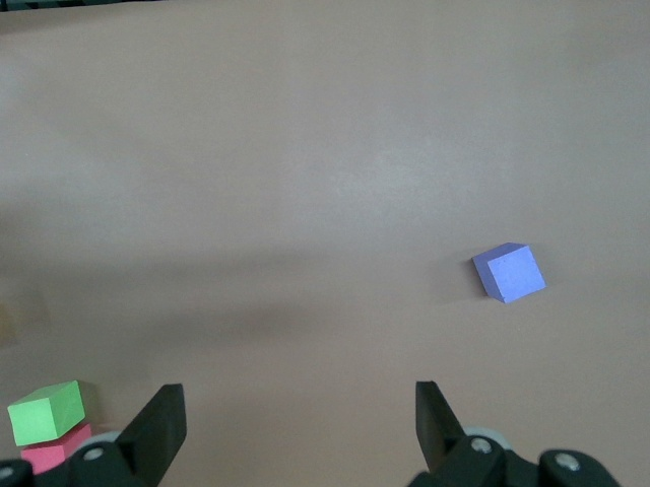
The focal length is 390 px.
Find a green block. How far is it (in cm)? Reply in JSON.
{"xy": [51, 411], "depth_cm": 53.3}
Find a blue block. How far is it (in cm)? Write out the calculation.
Pixel: (509, 271)
Edges: (499, 247), (520, 297)
Apparent size = √((520 − 499)² + (297 − 247)²) = 54 px
Actual size ≈ 7.2 cm
Distance = focal length × actual size ÷ apparent size = 390 × 7.2 ÷ 54 = 52.0 cm
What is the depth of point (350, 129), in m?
0.554
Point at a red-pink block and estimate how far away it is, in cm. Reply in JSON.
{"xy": [46, 456], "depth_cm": 53.8}
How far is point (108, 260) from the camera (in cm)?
57.9
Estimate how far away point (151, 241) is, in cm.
57.5
